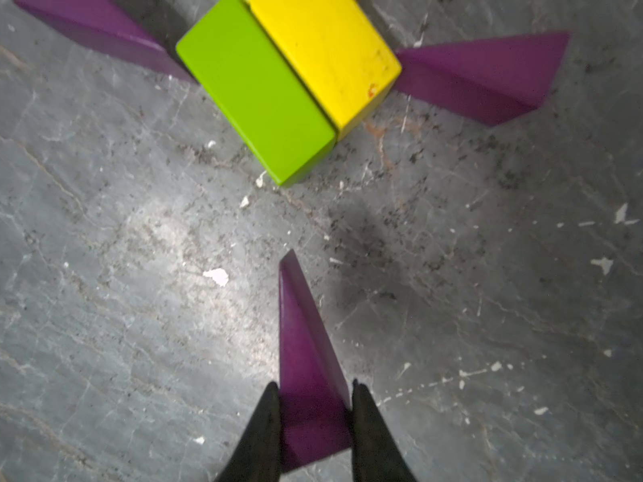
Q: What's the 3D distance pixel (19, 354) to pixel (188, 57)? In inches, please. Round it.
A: The Euclidean distance from pixel (19, 354) to pixel (188, 57) measures 7 in.
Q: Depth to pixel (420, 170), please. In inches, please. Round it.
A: The depth of pixel (420, 170) is 5 in.
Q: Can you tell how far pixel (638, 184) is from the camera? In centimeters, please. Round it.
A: Pixel (638, 184) sits 13 cm from the camera.
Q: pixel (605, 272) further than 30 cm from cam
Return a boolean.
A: false
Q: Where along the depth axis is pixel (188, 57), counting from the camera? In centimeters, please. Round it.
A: The depth of pixel (188, 57) is 10 cm.
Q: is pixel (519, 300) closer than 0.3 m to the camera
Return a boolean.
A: true
